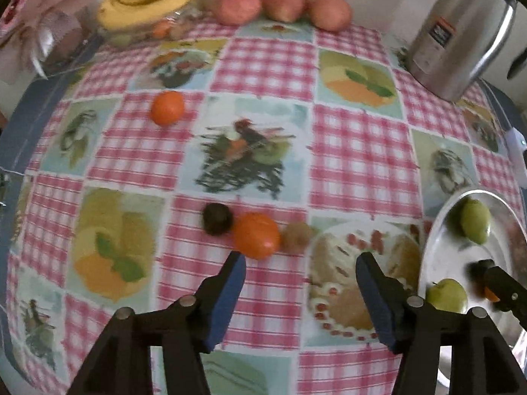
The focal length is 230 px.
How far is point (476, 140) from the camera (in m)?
0.274
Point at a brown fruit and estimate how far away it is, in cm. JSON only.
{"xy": [296, 236], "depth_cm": 16.8}
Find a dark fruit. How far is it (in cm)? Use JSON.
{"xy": [217, 218], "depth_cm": 16.8}
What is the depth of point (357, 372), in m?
0.151
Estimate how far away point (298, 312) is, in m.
0.166
